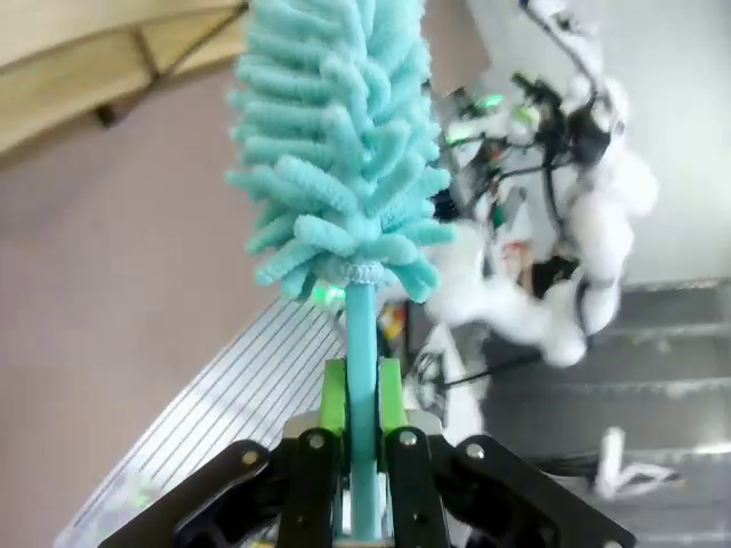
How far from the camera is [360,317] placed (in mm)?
133

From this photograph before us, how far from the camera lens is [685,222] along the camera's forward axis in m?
2.856

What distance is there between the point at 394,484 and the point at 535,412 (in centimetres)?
327.8

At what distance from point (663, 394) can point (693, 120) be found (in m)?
2.141

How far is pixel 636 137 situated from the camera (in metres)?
2.713

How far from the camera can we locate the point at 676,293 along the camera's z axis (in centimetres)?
315.2

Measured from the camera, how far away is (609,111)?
52.3cm

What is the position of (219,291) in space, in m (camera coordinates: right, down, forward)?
(-0.240, 0.019, 0.653)

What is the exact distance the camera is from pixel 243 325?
68.8 centimetres

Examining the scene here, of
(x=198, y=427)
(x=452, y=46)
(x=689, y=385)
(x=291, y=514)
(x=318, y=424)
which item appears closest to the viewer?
(x=291, y=514)

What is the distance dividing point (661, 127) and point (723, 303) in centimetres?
170.3

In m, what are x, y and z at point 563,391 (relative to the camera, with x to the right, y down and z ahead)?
(1.575, 0.883, 2.972)

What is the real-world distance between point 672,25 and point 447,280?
3023 mm

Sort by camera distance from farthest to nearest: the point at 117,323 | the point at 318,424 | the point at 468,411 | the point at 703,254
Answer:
the point at 703,254 > the point at 468,411 > the point at 117,323 > the point at 318,424

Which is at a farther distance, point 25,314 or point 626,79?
point 626,79

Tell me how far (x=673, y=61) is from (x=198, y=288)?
3.435 metres

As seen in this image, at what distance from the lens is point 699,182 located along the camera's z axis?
2590 millimetres

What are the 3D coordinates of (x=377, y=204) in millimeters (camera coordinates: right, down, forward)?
(3, -23, 125)

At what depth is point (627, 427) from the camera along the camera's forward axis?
2417 millimetres

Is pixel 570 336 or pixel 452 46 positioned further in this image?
pixel 452 46

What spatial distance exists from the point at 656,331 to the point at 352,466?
378.3 centimetres

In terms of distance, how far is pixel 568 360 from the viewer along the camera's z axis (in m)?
0.905

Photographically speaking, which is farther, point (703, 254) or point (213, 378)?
point (703, 254)
